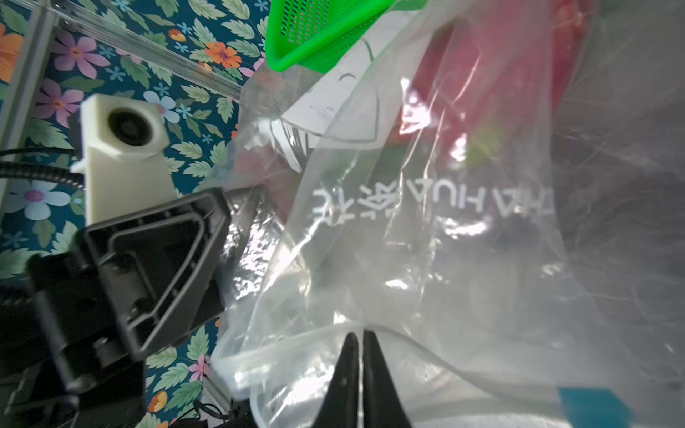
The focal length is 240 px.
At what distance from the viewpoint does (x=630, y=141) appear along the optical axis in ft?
0.506

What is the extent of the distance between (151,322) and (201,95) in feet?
2.569

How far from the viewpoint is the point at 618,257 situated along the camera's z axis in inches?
5.97

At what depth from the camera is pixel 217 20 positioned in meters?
0.551

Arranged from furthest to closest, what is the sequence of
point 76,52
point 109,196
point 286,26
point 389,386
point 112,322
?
1. point 76,52
2. point 286,26
3. point 109,196
4. point 112,322
5. point 389,386

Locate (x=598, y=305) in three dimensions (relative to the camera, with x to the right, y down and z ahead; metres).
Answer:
(0.158, 0.059, 0.155)

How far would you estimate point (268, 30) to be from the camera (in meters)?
0.346

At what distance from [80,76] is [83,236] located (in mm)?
711

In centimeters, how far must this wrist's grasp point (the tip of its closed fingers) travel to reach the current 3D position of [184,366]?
76.1

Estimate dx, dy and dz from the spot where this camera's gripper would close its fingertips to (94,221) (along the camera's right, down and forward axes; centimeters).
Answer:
(-13.6, -4.4, 3.0)

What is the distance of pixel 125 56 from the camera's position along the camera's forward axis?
1.943 ft

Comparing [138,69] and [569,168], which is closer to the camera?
[569,168]

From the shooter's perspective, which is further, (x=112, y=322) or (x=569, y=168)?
(x=569, y=168)

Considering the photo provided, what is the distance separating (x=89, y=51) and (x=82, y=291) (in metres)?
0.754

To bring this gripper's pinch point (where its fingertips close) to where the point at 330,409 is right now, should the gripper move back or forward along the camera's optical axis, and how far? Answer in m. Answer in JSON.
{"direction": "back", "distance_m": 0.035}

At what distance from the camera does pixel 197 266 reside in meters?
0.103

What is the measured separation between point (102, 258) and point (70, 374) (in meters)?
0.048

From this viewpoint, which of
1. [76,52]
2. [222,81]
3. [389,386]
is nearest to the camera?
[389,386]

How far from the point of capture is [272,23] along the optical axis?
34.6cm

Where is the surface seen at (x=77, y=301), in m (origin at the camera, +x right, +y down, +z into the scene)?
(-0.126, 0.040, 0.110)

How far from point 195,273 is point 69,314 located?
0.063 m

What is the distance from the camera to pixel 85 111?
0.129 metres

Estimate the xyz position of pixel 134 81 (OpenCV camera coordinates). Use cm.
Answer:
(-55.2, -29.8, 60.2)

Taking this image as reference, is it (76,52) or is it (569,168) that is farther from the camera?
(76,52)

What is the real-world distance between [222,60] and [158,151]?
670 millimetres

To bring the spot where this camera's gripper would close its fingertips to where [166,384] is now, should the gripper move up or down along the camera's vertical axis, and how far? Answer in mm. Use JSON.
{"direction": "down", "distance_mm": 355}

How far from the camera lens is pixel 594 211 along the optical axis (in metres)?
0.162
